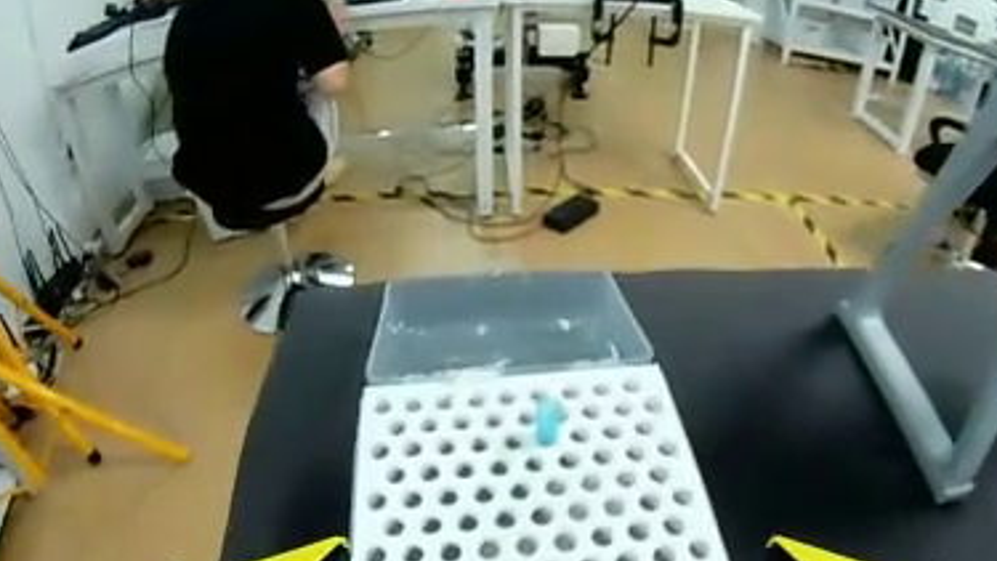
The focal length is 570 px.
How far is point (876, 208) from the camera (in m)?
2.115
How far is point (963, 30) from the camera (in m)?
2.359
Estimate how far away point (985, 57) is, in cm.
205.4
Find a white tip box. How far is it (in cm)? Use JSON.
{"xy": [530, 501], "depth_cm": 19.6}
